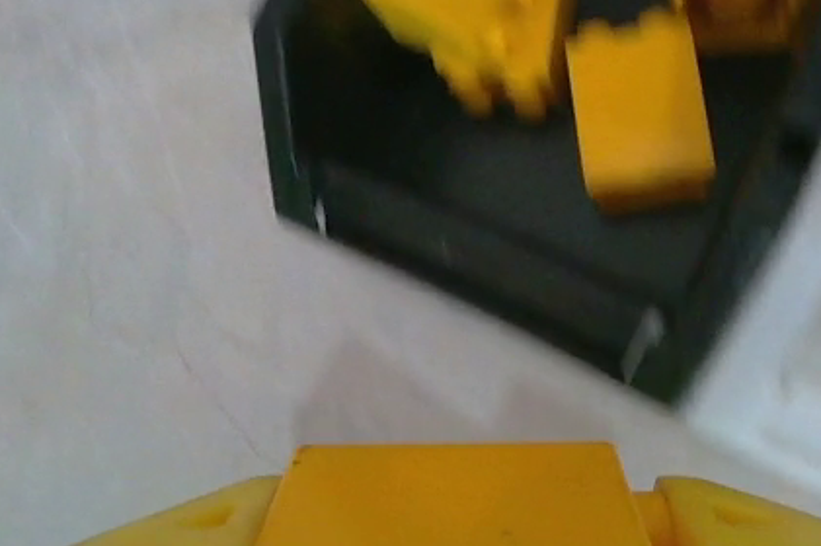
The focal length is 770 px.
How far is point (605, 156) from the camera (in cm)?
19.1
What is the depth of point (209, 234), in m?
0.256
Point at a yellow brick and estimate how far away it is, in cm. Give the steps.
Location: (644, 131)
Edges: (576, 120), (703, 99)
Apparent span = sqrt((703 - 576)^2 + (120 - 99)^2) = 129 px
Actual span: about 3.1 cm
Distance = focal length * actual span / apparent span = 770 * 3.1 / 129 = 18.5 cm
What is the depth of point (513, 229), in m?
0.228
